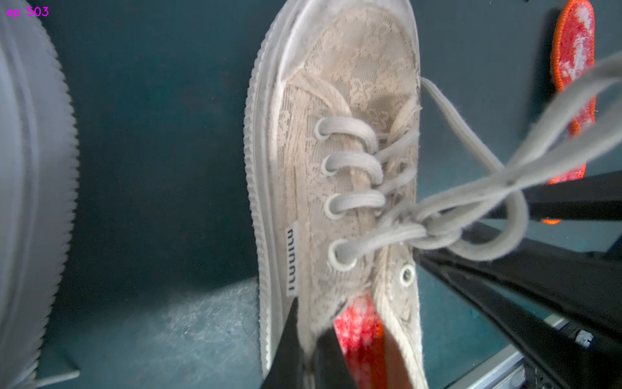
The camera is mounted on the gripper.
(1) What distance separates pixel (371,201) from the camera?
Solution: ~8.4 cm
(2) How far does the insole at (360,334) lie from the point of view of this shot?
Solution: ~7.5 cm
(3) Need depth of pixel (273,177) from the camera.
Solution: ~10.1 cm
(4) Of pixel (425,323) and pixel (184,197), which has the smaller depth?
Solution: pixel (184,197)
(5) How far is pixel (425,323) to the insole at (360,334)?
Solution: ~15.2 cm
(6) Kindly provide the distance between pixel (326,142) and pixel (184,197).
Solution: ~8.4 cm
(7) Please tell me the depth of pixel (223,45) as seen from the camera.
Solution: ~12.4 cm
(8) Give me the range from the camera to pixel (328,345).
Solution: ~7.1 cm
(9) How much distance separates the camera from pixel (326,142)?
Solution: ~9.6 cm
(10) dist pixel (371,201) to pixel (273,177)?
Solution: ~4.5 cm
